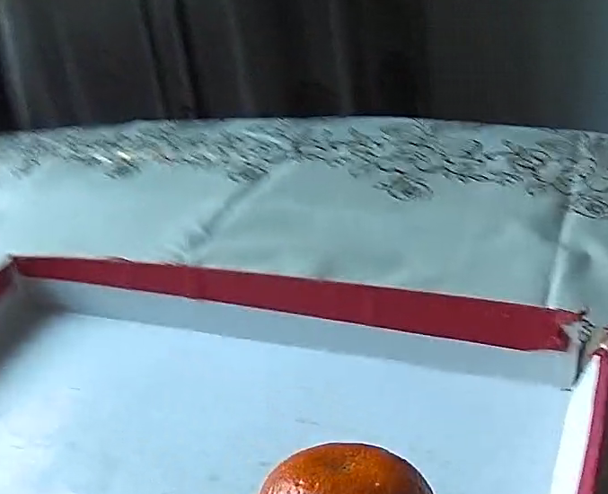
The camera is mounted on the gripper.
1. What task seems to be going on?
The robot or gripper seems to be picking up or placing a round orange fruit in a shallow box.
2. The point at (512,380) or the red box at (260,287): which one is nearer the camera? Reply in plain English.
Should be the point at (512,380).
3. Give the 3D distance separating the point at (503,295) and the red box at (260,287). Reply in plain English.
It comes to 0.118 m.
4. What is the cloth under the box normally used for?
It is normally used to cover and protect a table.
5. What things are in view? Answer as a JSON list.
["orange fruit", "shallow box with red rim", "patterned tablecloth", "dark curtain"]
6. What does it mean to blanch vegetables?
Boil briefly, then cool in ice water
